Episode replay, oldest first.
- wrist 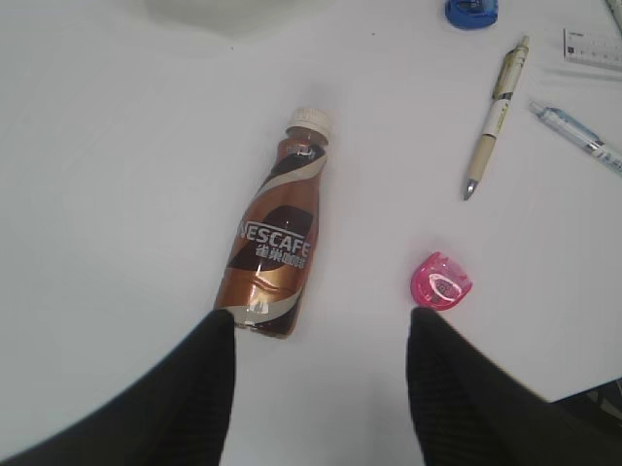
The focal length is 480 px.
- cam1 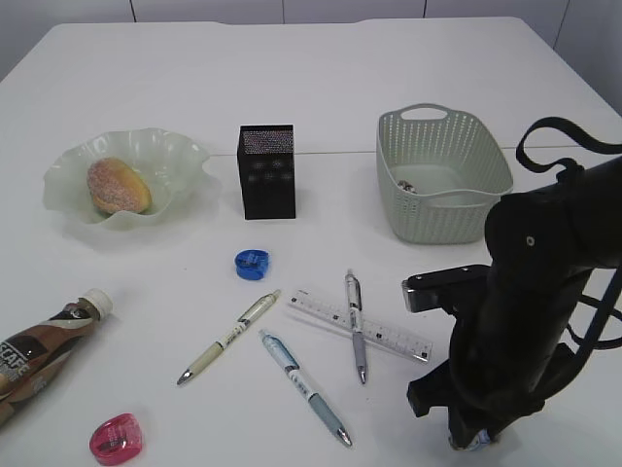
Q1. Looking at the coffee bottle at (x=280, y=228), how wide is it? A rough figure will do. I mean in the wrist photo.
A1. approximately 2 in

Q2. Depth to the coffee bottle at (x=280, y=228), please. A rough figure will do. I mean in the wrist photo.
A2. approximately 12 in

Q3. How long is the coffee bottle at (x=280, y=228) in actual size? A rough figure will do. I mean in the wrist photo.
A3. approximately 6 in

